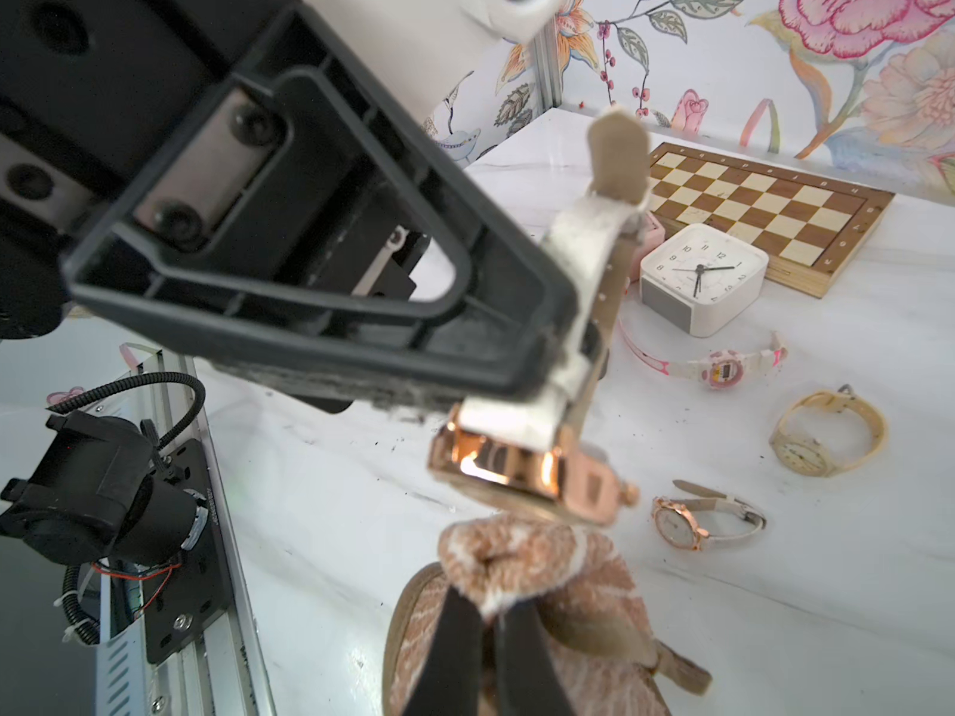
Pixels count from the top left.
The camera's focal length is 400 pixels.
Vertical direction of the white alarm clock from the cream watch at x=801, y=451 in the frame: up
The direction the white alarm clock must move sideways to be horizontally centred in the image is left.
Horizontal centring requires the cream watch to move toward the left.
